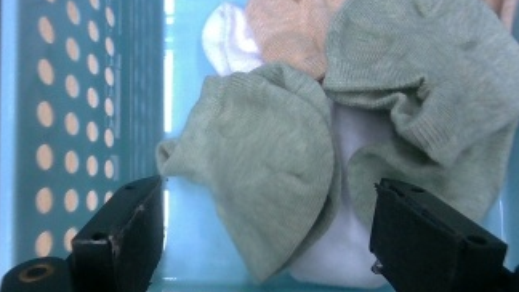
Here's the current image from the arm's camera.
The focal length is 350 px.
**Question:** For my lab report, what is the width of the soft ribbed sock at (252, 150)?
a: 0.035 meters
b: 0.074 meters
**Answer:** b: 0.074 meters

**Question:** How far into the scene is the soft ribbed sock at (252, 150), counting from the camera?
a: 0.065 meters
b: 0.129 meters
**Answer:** b: 0.129 meters

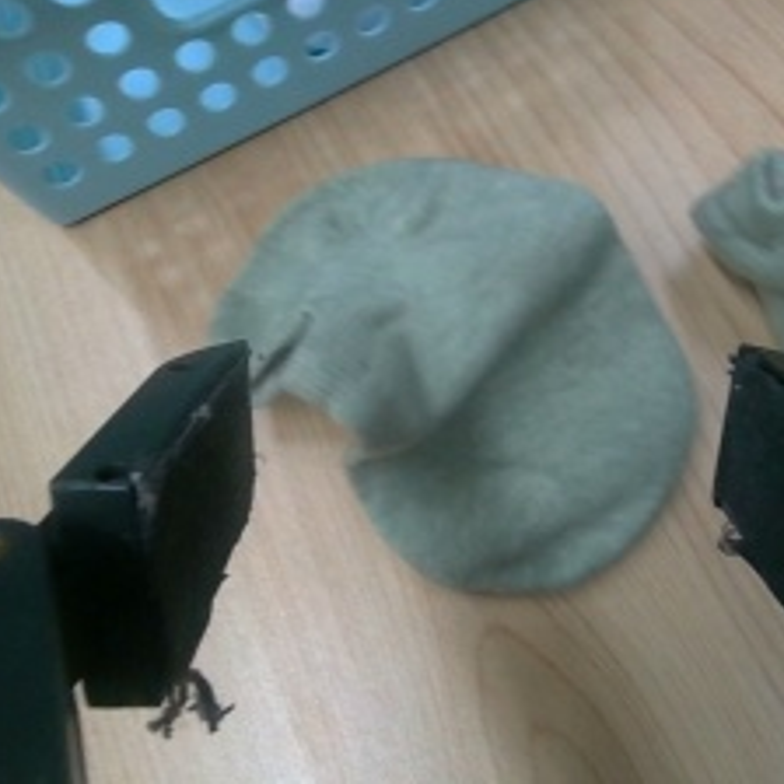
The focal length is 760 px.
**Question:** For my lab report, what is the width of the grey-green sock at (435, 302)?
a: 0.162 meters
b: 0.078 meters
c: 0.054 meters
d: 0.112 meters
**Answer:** b: 0.078 meters

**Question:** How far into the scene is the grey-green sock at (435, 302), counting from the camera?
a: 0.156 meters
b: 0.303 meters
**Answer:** a: 0.156 meters

